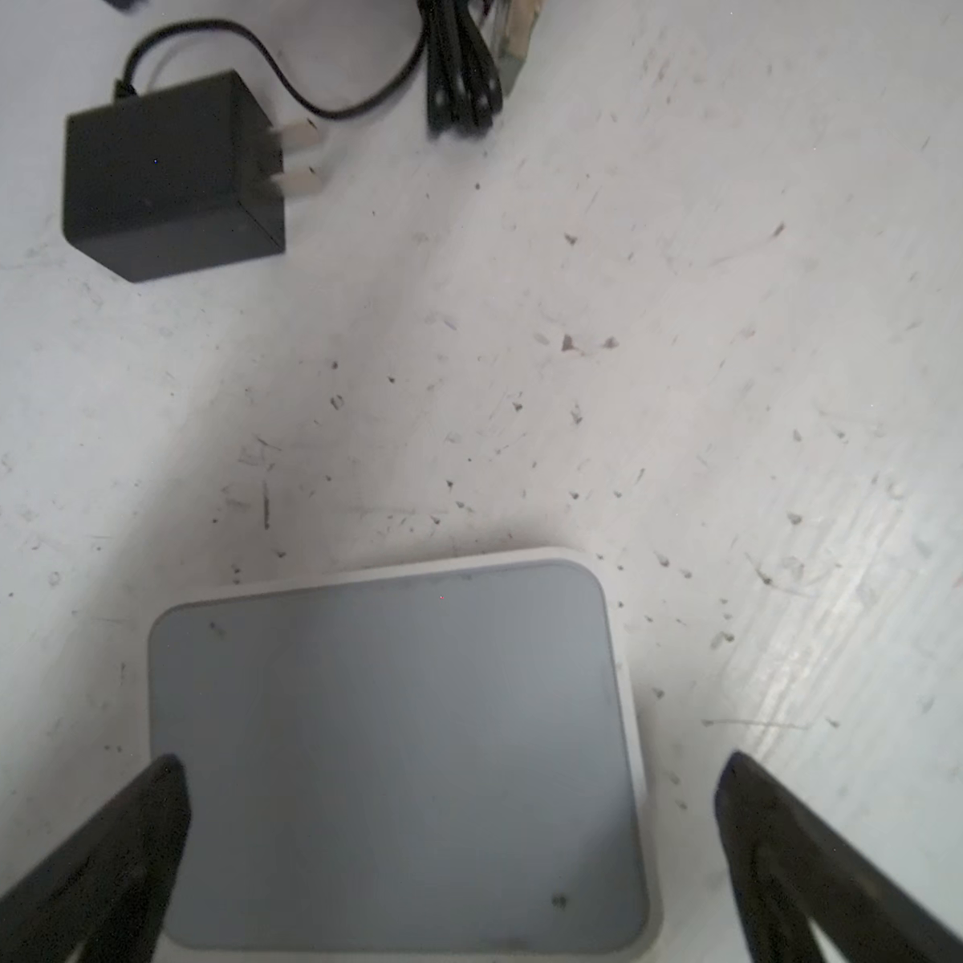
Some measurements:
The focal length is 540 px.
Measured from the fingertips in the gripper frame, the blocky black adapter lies 64 mm to the left, 92 mm up and 89 mm forward.
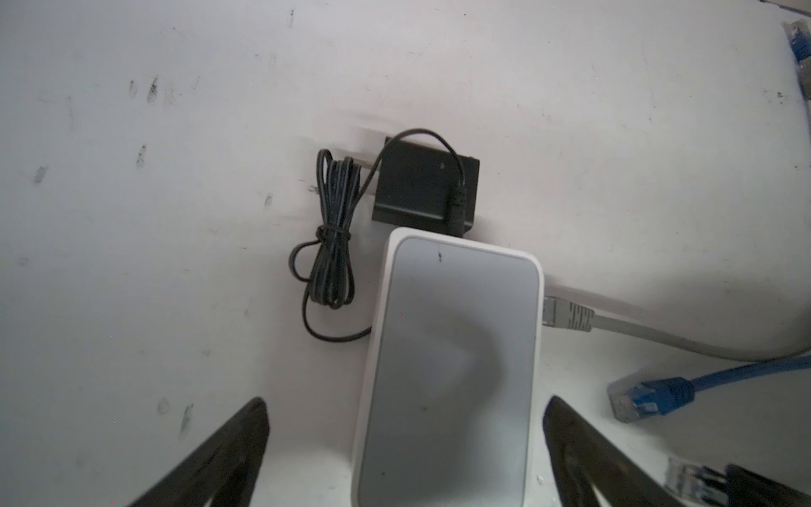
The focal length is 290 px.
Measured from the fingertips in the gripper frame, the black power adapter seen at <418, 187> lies 9 mm to the right, 51 mm up and 70 mm forward.
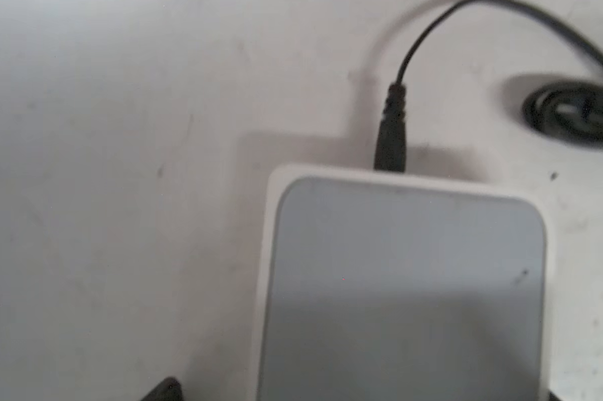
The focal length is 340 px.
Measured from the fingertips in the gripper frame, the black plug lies 13 mm to the right, 60 mm up and 26 mm forward.
